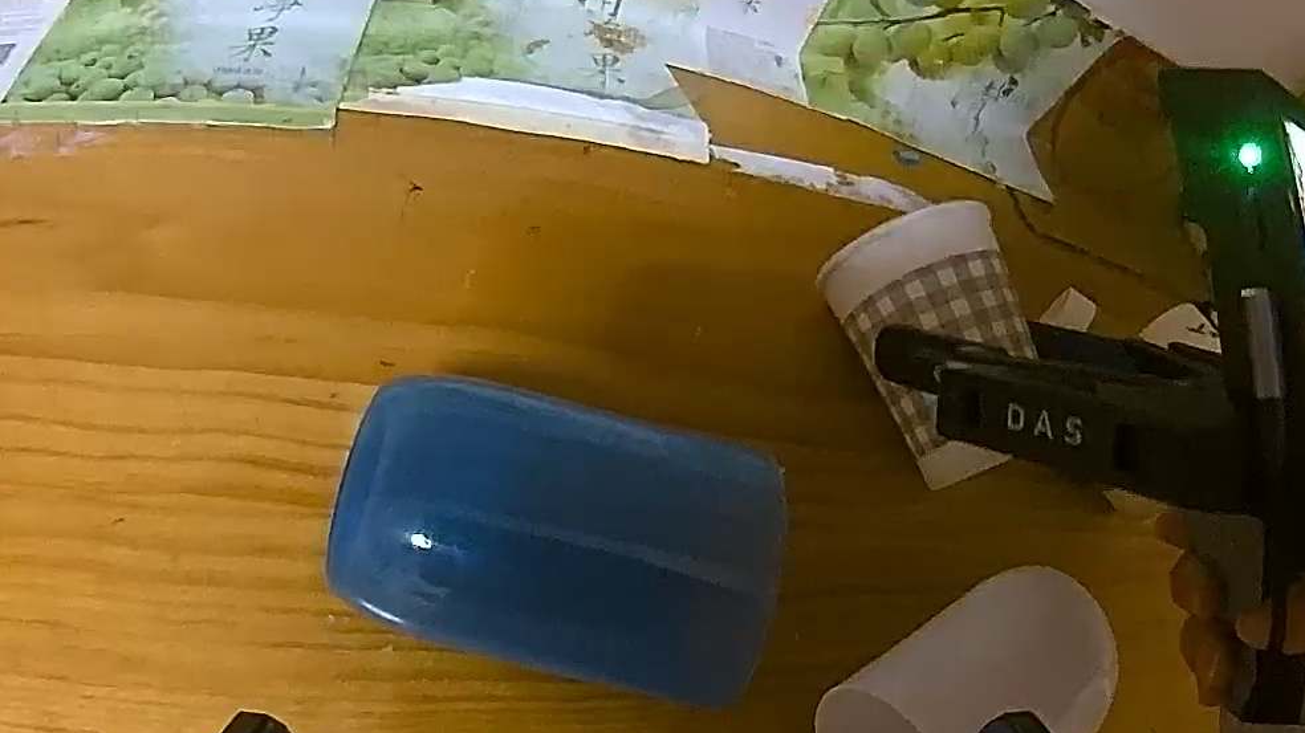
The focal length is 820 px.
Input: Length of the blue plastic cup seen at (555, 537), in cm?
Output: Around 10.1 centimeters
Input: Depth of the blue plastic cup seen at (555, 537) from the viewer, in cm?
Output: Around 17.4 centimeters
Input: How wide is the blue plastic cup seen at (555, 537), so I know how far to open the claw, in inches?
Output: Around 2.4 inches
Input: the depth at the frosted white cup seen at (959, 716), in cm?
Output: Around 18.6 centimeters
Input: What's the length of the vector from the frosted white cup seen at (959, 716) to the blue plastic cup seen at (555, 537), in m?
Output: Around 0.110 meters
